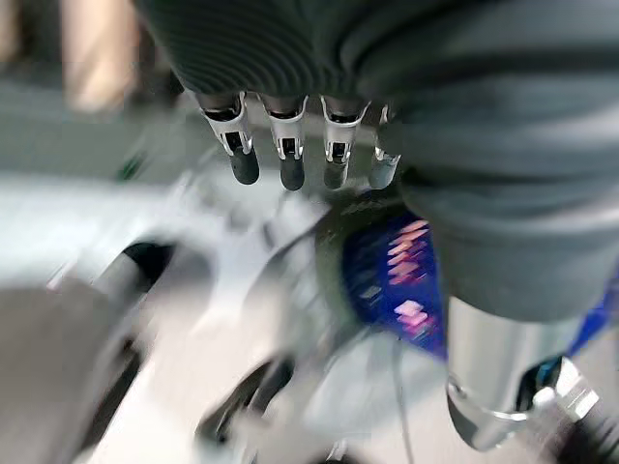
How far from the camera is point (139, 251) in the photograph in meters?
0.502

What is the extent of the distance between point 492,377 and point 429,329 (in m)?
0.415

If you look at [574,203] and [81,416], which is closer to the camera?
[574,203]

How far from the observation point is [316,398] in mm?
666

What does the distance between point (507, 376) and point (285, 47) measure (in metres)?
0.096

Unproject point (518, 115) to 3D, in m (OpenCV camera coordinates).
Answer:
(0.030, -0.020, 0.044)

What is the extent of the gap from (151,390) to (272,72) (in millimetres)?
619

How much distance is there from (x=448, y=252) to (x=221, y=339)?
0.593 m

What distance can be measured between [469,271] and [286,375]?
604mm

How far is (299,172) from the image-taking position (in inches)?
7.48

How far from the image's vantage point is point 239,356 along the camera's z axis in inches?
23.95

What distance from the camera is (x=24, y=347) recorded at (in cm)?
15.3

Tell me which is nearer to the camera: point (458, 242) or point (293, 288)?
point (458, 242)

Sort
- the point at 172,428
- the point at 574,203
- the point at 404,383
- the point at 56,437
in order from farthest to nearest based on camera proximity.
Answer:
the point at 404,383, the point at 172,428, the point at 56,437, the point at 574,203

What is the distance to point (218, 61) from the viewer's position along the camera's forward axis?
0.233 feet

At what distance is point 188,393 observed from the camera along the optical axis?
0.567 m

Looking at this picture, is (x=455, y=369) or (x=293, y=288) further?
(x=293, y=288)

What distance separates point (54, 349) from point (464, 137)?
211 mm

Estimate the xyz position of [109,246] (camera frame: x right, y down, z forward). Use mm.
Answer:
(-348, -9, 513)

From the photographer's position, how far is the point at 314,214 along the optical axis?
2.249 ft

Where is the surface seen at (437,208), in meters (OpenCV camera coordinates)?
(0.025, -0.009, 0.063)

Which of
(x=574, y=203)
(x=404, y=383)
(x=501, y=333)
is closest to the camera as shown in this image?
(x=574, y=203)

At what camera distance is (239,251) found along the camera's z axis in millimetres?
613
